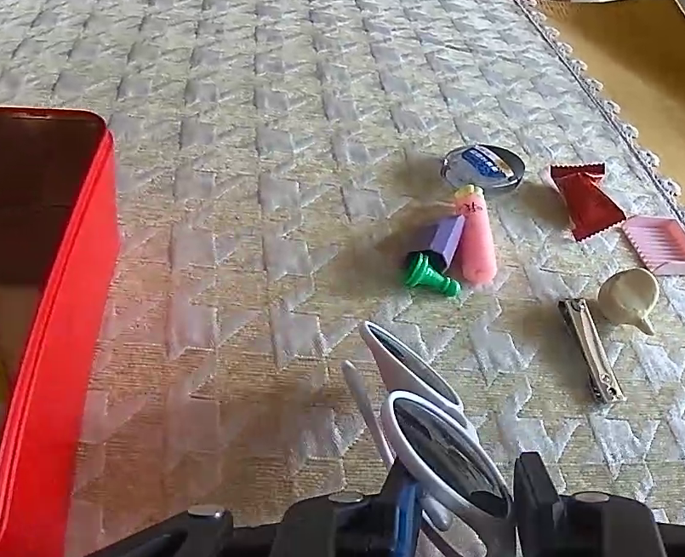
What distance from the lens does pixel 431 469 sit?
13.3 cm

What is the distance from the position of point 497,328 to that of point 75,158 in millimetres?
201

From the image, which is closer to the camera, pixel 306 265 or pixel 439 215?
pixel 306 265

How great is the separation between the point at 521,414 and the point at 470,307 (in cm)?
5.8

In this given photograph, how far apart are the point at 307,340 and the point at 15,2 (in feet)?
1.279

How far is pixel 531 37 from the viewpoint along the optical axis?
54.5 centimetres

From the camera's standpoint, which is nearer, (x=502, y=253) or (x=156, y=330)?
(x=156, y=330)

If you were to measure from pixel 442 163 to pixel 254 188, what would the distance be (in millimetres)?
107

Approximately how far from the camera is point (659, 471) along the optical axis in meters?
0.239

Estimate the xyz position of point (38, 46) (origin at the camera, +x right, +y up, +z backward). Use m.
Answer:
(-0.217, 0.159, -0.388)

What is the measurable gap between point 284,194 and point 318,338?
3.62 inches

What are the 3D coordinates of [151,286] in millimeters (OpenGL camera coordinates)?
(-83, -3, -266)

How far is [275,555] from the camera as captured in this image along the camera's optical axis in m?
0.080

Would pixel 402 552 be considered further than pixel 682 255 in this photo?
No

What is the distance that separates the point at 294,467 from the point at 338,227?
130mm

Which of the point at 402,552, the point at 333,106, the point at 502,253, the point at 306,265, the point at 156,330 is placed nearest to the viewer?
the point at 402,552

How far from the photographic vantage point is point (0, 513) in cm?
13.2

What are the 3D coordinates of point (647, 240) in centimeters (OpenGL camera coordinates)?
(18.0, 2.4, -35.0)

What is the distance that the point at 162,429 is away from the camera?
0.725ft

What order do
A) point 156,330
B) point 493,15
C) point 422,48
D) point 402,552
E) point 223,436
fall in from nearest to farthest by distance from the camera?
1. point 402,552
2. point 223,436
3. point 156,330
4. point 422,48
5. point 493,15

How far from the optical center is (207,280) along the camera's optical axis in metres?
0.273

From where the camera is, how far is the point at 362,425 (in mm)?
236

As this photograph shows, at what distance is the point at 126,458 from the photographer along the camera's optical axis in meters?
0.210
